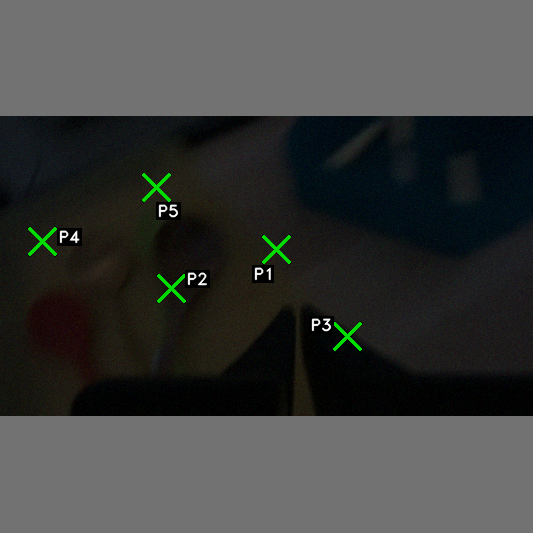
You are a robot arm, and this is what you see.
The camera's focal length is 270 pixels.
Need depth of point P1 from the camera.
~23.7 cm

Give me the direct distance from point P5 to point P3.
~26.9 cm

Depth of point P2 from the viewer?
~21.2 cm

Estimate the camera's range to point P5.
~28.1 cm

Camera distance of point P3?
~7.7 cm

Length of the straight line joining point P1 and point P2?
~9.3 cm

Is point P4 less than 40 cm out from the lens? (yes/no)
yes

